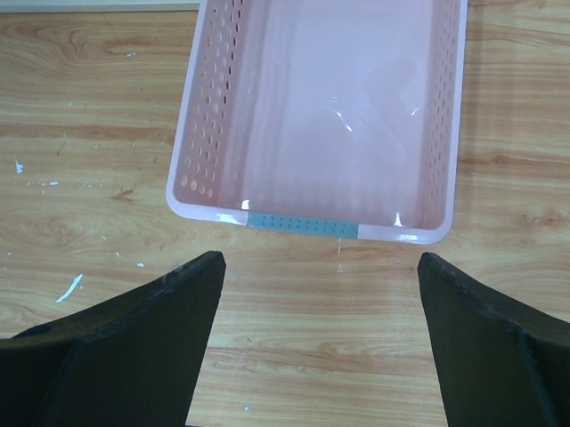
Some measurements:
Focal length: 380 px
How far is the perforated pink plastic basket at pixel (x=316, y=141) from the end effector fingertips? 23.4 centimetres
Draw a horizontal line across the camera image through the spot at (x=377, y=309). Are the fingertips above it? yes
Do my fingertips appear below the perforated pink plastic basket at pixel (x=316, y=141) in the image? yes
